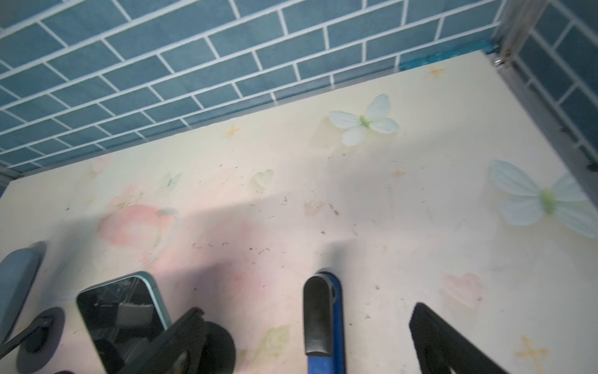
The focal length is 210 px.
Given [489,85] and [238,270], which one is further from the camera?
[489,85]

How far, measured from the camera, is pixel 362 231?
0.280 meters

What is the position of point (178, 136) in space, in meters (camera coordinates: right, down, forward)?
(-0.272, -0.118, 0.457)

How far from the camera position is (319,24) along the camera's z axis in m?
0.339

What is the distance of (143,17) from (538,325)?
0.603 m

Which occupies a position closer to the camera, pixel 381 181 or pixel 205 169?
pixel 381 181

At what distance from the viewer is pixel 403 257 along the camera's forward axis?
25.6cm

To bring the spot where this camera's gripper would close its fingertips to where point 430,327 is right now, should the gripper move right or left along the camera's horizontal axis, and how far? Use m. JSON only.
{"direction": "right", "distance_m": 0.047}

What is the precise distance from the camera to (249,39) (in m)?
0.349

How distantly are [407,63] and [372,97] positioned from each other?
0.113 meters

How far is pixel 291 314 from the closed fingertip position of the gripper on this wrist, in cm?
18.4

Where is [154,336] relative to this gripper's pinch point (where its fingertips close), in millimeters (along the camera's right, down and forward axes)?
(-124, 59, 81)

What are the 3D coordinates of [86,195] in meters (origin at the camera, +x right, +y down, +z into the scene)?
(-0.469, -0.001, 0.454)

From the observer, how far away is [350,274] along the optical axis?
0.262m

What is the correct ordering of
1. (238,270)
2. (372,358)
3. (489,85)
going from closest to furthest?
(372,358)
(238,270)
(489,85)

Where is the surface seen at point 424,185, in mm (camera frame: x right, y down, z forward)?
(162, -13, 286)

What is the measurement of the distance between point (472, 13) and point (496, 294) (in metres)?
0.398

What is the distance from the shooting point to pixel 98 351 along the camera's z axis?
18.2 cm

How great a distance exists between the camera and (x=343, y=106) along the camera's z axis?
1.244 ft

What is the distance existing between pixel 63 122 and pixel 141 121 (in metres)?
0.164

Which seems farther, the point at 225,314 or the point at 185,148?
the point at 185,148

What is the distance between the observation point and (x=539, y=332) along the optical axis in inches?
7.92

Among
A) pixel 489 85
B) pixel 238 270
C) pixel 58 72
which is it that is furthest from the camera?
pixel 58 72

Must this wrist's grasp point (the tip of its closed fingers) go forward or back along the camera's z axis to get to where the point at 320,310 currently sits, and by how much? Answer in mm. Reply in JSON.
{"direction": "forward", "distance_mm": 106}

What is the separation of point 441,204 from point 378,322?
157 millimetres

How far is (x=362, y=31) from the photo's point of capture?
0.354 m

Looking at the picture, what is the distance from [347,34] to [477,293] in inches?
15.39
